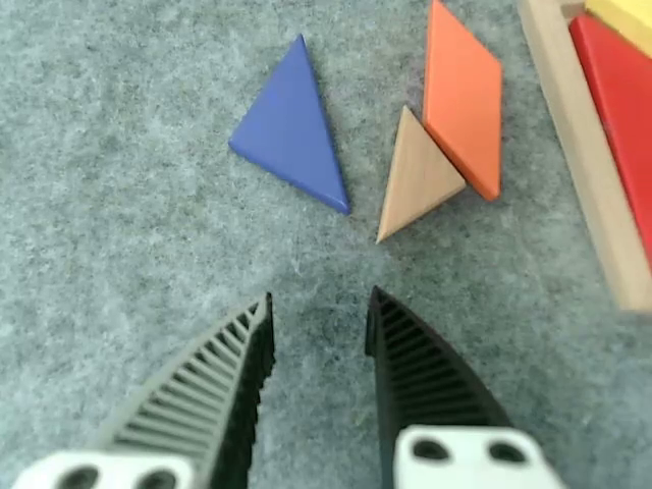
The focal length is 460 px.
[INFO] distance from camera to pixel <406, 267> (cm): 15
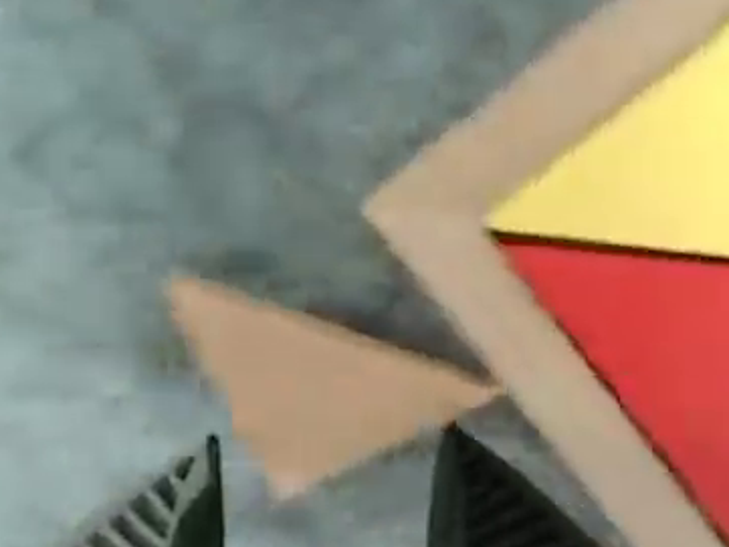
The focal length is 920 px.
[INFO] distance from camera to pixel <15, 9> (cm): 11
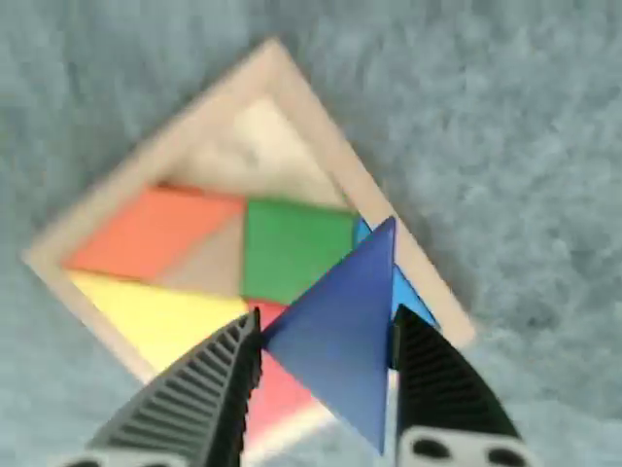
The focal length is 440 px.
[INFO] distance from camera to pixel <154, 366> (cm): 19
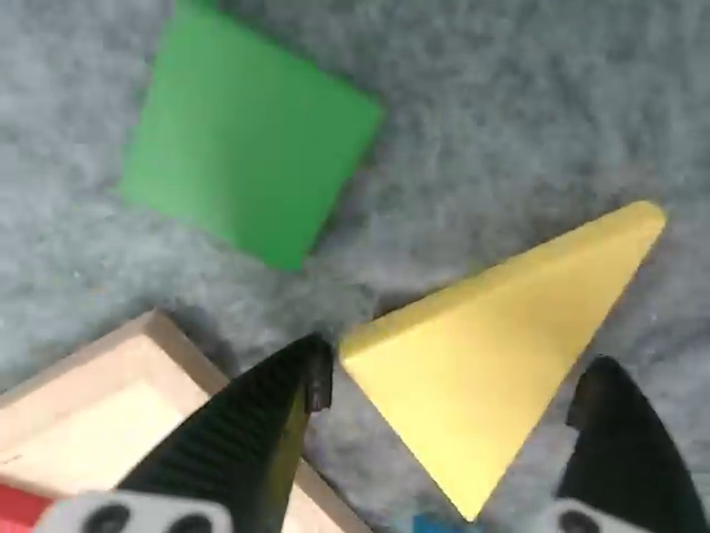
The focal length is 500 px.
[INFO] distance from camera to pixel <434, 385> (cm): 11
